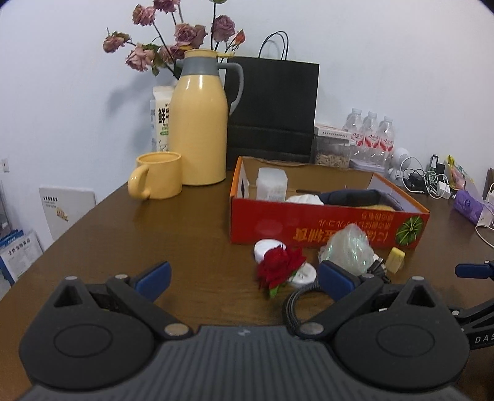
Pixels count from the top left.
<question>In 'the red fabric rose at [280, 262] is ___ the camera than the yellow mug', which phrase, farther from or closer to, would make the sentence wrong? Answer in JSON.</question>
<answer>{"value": "farther from"}</answer>
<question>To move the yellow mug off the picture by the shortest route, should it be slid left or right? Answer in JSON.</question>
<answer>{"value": "left"}</answer>
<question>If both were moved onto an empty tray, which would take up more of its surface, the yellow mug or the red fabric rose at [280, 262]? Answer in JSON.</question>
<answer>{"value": "the yellow mug"}</answer>
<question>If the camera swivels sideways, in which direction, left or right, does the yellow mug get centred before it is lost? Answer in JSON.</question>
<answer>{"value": "left"}</answer>
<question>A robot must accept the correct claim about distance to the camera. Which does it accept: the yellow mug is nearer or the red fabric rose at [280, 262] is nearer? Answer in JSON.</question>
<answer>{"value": "the red fabric rose is nearer"}</answer>
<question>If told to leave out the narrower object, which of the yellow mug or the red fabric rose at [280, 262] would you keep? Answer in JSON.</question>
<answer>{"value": "the yellow mug"}</answer>
